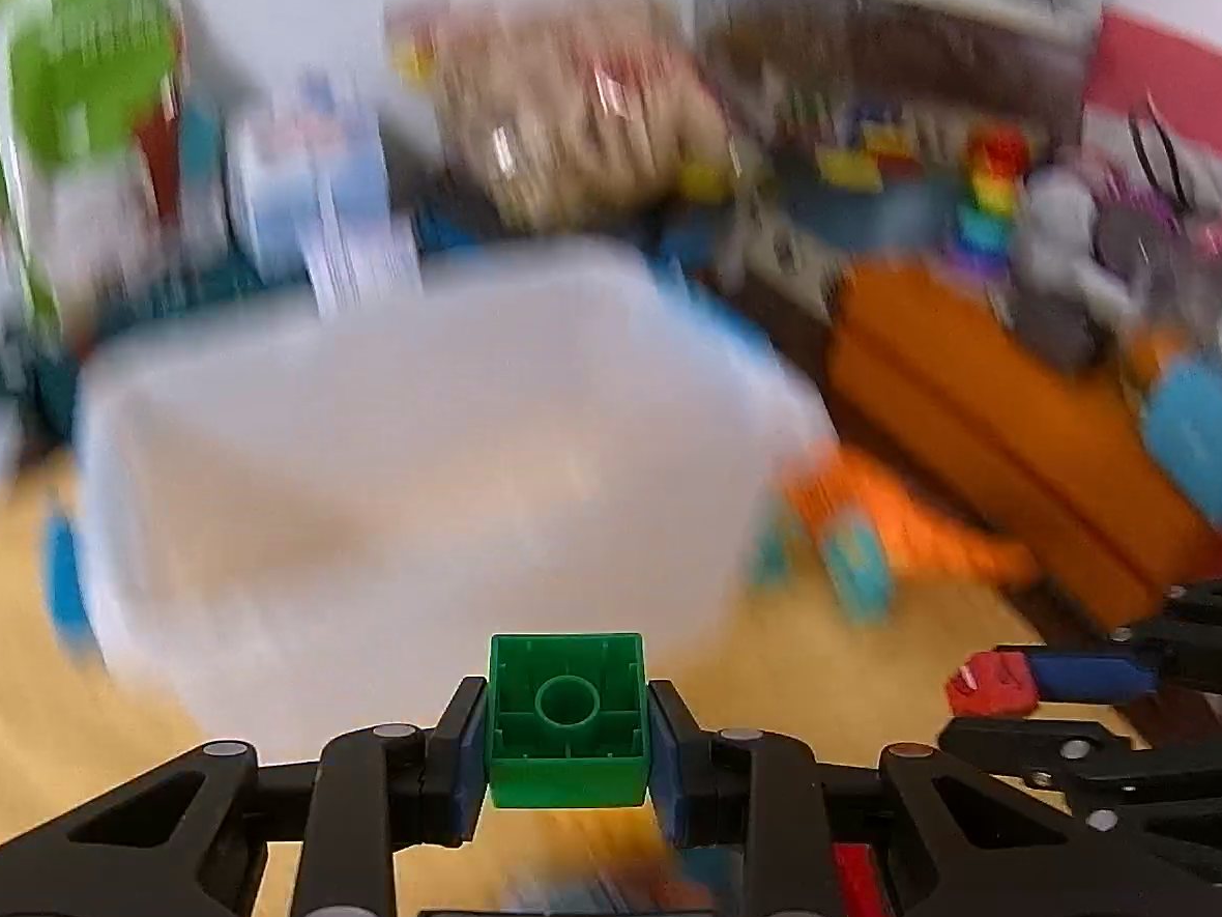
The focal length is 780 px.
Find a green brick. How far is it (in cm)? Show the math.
Pixel: (568, 721)
Opposite edges: (565, 635), (568, 810)
Apparent size = √((568 − 565)² + (810 − 635)²) = 175 px
Real size ≈ 3.2 cm
Distance from the camera = focal length × real size / apparent size = 780 × 3.2 / 175 = 14.3 cm
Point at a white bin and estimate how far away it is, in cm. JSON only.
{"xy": [412, 493], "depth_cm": 41.1}
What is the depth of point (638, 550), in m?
0.29
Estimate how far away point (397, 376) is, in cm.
36.7
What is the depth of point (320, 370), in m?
0.35
